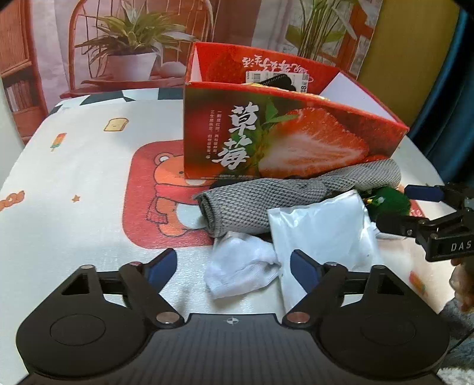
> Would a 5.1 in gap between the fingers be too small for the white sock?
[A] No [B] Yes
[A]
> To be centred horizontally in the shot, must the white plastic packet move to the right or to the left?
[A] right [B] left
[B]
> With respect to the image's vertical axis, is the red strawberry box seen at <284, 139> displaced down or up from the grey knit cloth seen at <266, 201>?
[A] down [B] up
[B]
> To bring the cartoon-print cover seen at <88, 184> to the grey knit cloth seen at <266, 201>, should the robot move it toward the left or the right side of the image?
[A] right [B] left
[A]
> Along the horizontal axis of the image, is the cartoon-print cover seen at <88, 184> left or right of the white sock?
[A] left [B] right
[A]
